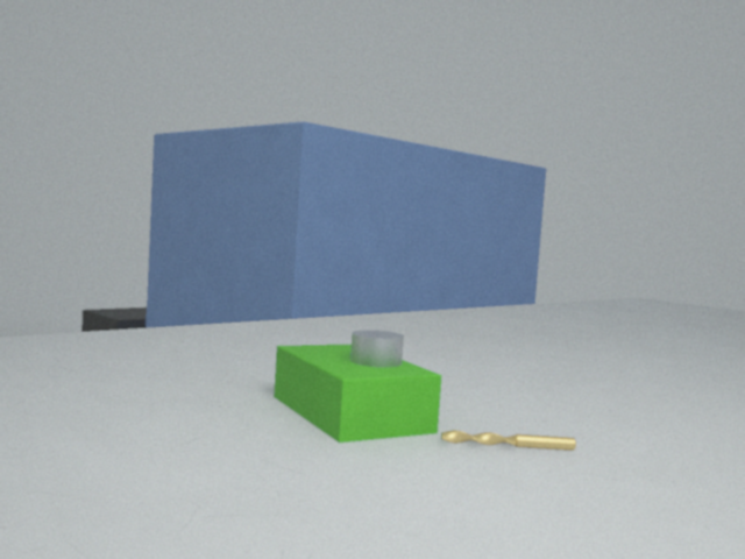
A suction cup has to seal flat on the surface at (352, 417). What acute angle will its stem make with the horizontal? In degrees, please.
Around 0 deg.
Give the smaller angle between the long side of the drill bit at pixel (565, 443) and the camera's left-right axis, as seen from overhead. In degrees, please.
Around 0 deg.
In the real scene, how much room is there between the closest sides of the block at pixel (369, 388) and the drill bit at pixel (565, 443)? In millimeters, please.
Around 10 millimetres.
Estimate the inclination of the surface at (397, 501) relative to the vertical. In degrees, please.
Around 90 deg.
